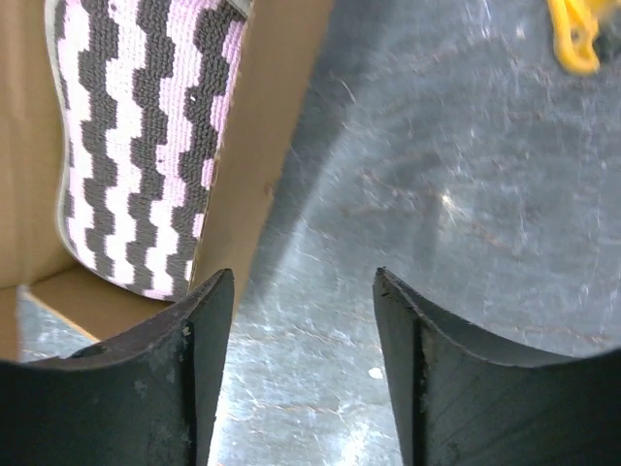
1. left or right to line up w/ the box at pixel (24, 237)? Format: JSON
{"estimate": "left"}
2. Tell me the distance from the viewpoint to the box. Give it in mm. Format: JSON
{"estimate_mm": 174}
